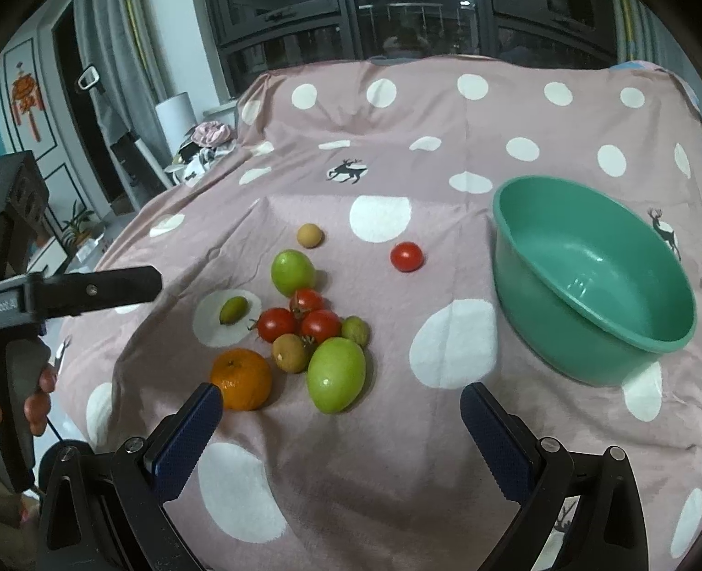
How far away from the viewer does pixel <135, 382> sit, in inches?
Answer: About 6.9 inches
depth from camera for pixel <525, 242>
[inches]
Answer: About 9.6 inches
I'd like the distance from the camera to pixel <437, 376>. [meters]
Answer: About 0.159 meters
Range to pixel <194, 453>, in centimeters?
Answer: About 7.1 centimeters
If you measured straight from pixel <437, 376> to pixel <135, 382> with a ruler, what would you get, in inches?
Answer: About 9.2 inches
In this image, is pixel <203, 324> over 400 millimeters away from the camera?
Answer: No
